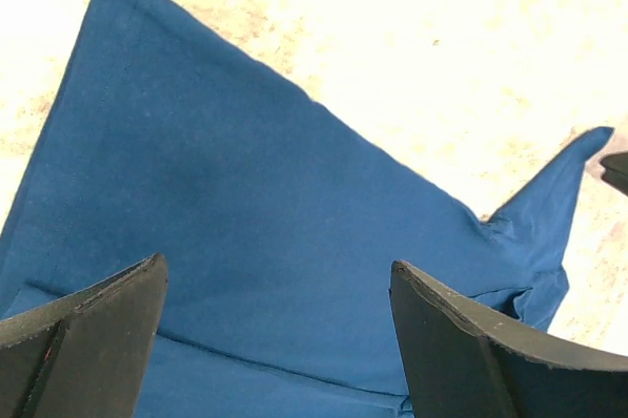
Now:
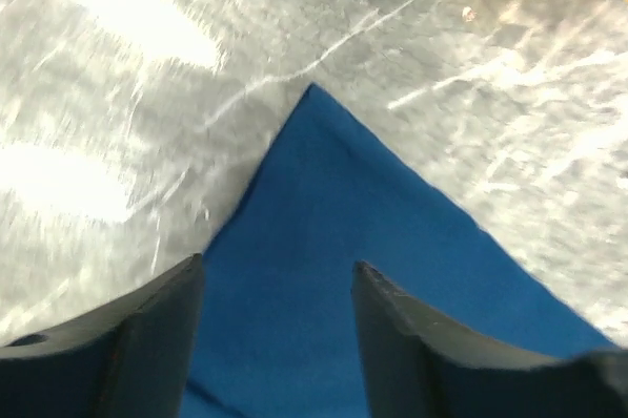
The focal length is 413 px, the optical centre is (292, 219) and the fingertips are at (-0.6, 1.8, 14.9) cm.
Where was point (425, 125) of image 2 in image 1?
[238, 1]
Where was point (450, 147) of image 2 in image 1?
[268, 23]
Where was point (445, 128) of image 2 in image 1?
[259, 4]
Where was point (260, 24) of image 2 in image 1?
out of view
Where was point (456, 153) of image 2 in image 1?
[275, 29]
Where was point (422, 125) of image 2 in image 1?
[235, 1]
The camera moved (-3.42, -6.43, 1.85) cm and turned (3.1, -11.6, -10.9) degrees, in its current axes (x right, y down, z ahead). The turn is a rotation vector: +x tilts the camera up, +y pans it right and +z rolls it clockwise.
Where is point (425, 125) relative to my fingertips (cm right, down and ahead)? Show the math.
In image 1: (238, 1)
Lens distortion: small
With the camera's turn undone = (238, 1) rotated by (-3.1, 11.6, 10.9) degrees = (361, 30)
Shift in y = 30 − 125 = -95 px
Pixels from centre = 30 − 219 = -189 px
Depth = (focal length × move down − pixels from centre × move ahead) / shift = (413 × (-6.43) − (-189) × 1.85) / (-95) = (-2655.59 − (-349.65)) / (-95) = -2305.94 / (-95) = 24.3 cm
Right of the camera = (x − centre x) × depth / focal length = (425 − 292) × 24.3 / 413 = 7.8 cm
Down from the camera = (y − centre y) × depth / focal length = (125 − 219) × 24.3 / 413 = -5.5 cm
From the fingertips = (right, down, depth) − fingertips = (7.8, -5.5, 24.3) − (-0.6, 1.8, 14.9) = (8.4, -7.3, 9.4) cm
Would the fingertips close on that exact spot? no
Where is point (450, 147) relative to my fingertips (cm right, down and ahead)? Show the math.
In image 1: (268, 23)
Lens distortion: small
With the camera's turn undone = (268, 23) rotated by (-3.1, 11.6, 10.9) degrees = (387, 53)
Shift in y = 53 − 147 = -94 px
Pixels from centre = 53 − 219 = -166 px
Depth = (focal length × move down − pixels from centre × move ahead) / shift = (413 × (-6.43) − (-166) × 1.85) / (-94) = (-2655.59 − (-307.1)) / (-94) = -2348.49 / (-94) = 25.0 cm
Right of the camera = (x − centre x) × depth / focal length = (450 − 292) × 25.0 / 413 = 9.6 cm
Down from the camera = (y − centre y) × depth / focal length = (147 − 219) × 25.0 / 413 = -4.4 cm
From the fingertips = (right, down, depth) − fingertips = (9.6, -4.4, 25.0) − (-0.6, 1.8, 14.9) = (10.2, -6.2, 10.1) cm
Would the fingertips close on that exact spot? no
